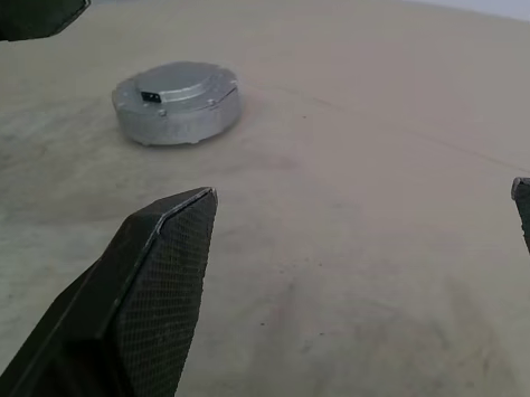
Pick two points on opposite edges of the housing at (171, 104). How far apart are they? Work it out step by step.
Actual size ≈ 8.6 cm
Endpoints: (116, 114), (239, 93)
Size in the image = √((239 − 116)² + (114 − 93)²) = 125 px
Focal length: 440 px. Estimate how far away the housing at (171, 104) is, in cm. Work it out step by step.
Distance = focal length × actual size / size in the image = 440 × 8.6 / 125 = 30.3 cm
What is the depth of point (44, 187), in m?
0.280
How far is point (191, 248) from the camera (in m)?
0.086
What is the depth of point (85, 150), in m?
0.317
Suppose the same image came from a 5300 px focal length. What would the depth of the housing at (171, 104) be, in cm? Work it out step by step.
Distance = focal length × actual size / size in the image = 5300 × 8.6 / 125 = 364.6 cm
